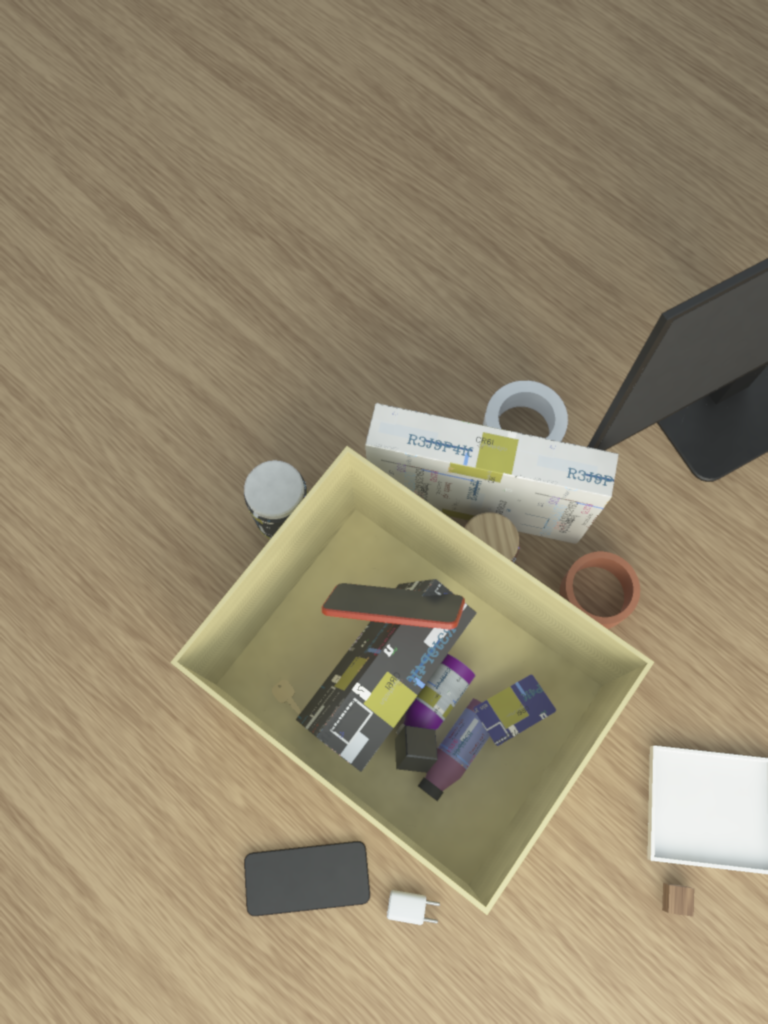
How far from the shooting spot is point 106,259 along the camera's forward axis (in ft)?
4.36

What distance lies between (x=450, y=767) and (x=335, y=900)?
0.21 metres

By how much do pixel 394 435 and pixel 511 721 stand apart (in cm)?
36.9

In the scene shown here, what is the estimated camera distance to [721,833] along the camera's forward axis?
1081mm

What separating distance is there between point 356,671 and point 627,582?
38.0 cm

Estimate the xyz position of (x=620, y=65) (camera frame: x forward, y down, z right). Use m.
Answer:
(1.423, -0.707, 0.374)

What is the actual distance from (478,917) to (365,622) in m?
0.38

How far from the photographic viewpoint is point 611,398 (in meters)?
1.25

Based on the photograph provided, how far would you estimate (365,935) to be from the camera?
105.5 cm

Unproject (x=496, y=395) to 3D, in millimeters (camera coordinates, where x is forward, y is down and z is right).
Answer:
(1205, -156, 151)

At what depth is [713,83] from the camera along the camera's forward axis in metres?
1.41

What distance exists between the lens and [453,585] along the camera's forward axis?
3.854ft

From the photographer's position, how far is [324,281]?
1.31 metres

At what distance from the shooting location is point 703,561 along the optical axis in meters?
1.18

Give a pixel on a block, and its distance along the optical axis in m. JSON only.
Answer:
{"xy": [678, 899], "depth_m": 1.039}

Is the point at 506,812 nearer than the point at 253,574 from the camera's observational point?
No

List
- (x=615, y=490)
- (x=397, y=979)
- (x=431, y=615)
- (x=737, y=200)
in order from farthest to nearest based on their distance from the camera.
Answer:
(x=737, y=200) → (x=615, y=490) → (x=397, y=979) → (x=431, y=615)

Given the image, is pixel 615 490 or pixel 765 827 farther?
pixel 615 490
